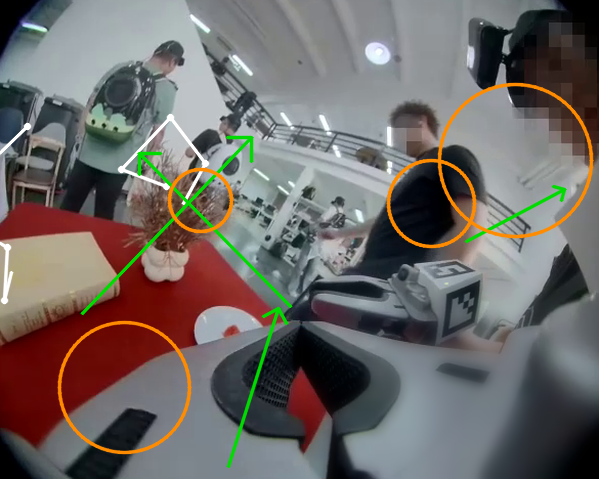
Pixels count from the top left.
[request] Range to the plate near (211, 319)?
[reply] roughly 27 cm
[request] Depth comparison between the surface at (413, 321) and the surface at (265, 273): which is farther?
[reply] the surface at (265, 273)
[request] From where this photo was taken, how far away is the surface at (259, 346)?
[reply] roughly 7 cm
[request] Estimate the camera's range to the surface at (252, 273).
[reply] roughly 227 cm
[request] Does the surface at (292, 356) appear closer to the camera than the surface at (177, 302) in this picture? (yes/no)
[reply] yes
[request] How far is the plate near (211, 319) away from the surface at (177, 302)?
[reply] roughly 8 cm
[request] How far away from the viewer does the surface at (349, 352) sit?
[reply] roughly 6 cm
